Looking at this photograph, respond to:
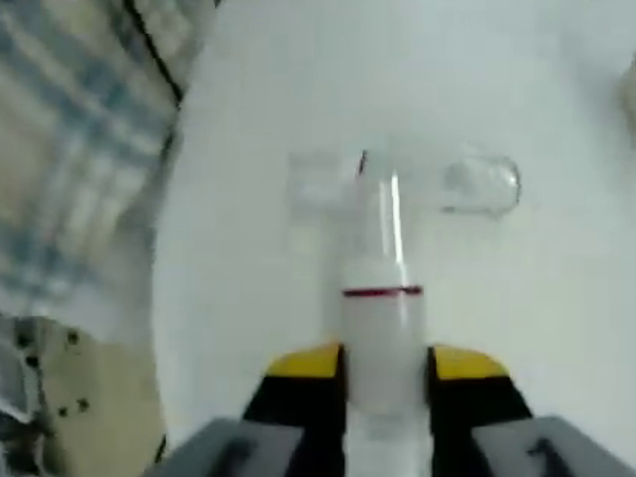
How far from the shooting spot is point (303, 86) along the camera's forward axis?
22.3 centimetres

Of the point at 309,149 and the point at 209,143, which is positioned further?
the point at 209,143

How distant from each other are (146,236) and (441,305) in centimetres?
21.7

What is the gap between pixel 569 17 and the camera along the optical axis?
0.560 feet

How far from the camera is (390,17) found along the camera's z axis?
221 millimetres

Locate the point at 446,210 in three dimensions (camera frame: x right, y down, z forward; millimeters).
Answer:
(71, -15, 168)

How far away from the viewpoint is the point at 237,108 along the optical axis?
0.237m

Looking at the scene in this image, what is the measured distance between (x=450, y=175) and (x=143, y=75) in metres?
0.232

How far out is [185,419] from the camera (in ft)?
0.606

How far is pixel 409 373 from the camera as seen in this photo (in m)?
0.102

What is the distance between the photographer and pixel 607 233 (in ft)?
0.433

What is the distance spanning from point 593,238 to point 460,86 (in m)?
0.134

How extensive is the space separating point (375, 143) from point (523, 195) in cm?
9.6

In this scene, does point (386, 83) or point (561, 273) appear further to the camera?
point (386, 83)

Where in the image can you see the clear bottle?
(386, 299)

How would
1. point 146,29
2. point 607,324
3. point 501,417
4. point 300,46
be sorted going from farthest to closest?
point 300,46
point 146,29
point 607,324
point 501,417

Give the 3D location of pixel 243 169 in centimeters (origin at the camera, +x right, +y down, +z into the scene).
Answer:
(-5.3, -4.7, 21.8)

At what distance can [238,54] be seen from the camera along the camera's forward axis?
259mm
